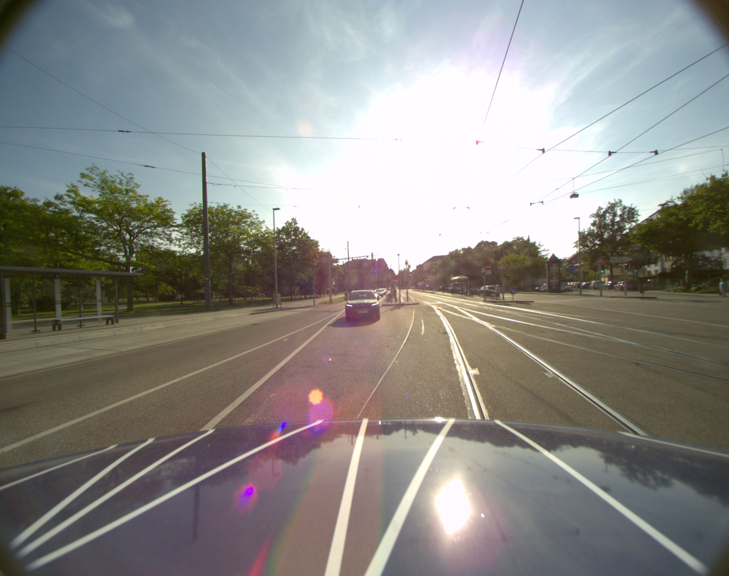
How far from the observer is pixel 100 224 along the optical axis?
20317mm

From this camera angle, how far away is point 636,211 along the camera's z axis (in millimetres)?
48118

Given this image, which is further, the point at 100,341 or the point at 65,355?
the point at 100,341

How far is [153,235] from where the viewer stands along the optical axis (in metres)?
22.0

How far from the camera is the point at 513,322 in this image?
10429 mm

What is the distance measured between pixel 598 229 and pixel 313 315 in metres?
59.3

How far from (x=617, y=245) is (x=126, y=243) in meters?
72.1

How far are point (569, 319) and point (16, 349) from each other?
19.3 meters

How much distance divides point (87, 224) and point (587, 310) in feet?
113

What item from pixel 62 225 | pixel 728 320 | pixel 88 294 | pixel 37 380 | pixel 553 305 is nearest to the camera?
pixel 37 380

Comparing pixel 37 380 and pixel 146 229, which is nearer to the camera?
pixel 37 380

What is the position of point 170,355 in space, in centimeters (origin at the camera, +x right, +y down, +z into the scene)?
(-578, 189, 757)

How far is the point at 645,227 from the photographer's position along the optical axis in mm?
28913

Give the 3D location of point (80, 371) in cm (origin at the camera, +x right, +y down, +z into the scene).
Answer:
(-685, 193, 615)

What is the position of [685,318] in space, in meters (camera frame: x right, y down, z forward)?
(12.24, 1.05, 9.81)

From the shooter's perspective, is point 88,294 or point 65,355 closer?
point 65,355

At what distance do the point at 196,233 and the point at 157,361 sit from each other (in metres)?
30.8

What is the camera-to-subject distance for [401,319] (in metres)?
12.9

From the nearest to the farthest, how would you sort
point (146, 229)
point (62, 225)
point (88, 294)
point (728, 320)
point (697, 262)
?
point (728, 320) → point (62, 225) → point (146, 229) → point (697, 262) → point (88, 294)

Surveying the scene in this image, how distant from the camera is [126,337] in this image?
33.9 feet

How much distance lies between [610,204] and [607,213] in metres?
2.06

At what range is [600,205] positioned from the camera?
51684 millimetres

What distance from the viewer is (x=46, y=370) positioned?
624 centimetres
